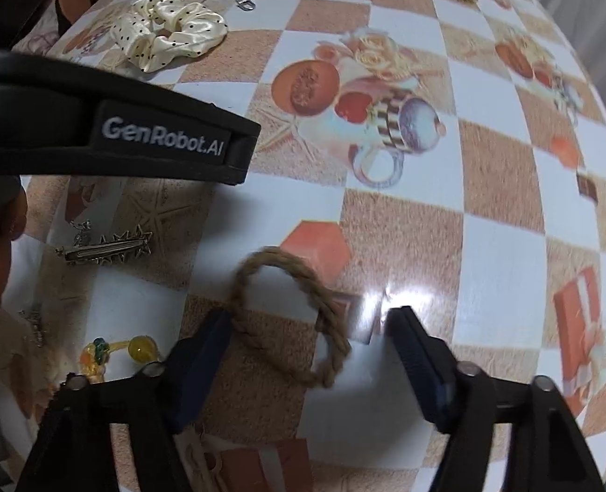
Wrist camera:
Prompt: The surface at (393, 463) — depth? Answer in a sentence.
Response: The distance from the camera to the surface at (393, 463) is 10 cm.

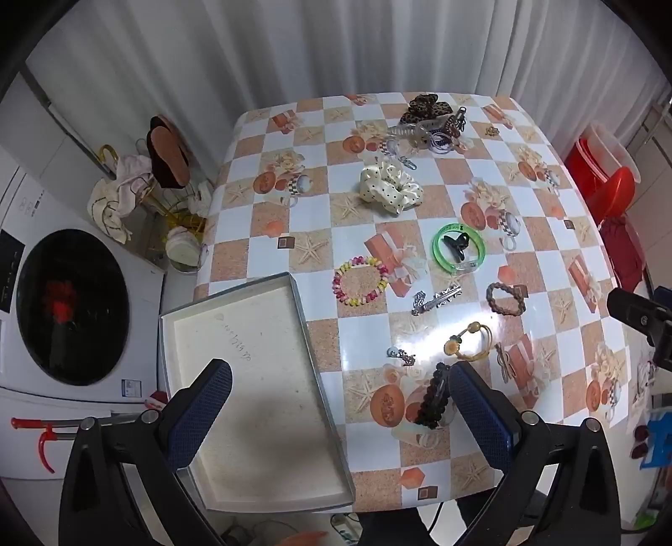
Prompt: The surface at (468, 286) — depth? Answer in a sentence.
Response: The distance from the camera to the surface at (468, 286) is 32 cm.

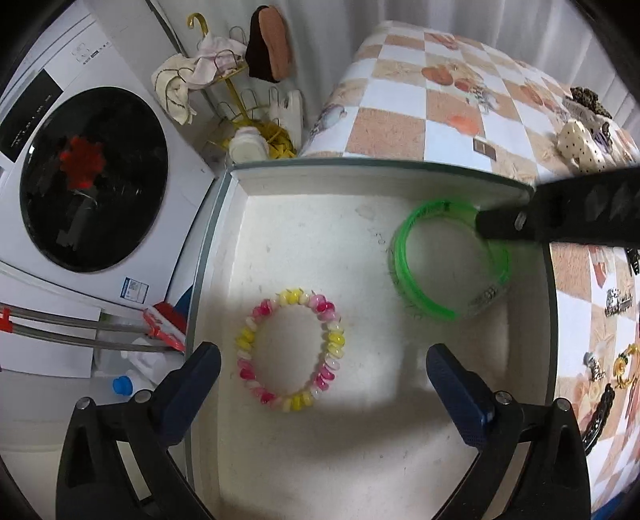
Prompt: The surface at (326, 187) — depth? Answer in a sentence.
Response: The distance from the camera to the surface at (326, 187) is 16 cm.

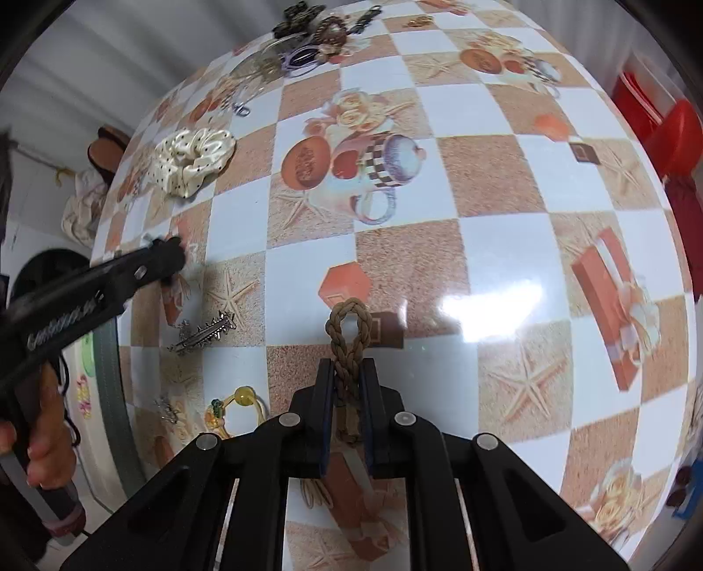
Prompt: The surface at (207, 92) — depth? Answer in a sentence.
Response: The distance from the camera to the surface at (207, 92) is 28 cm.

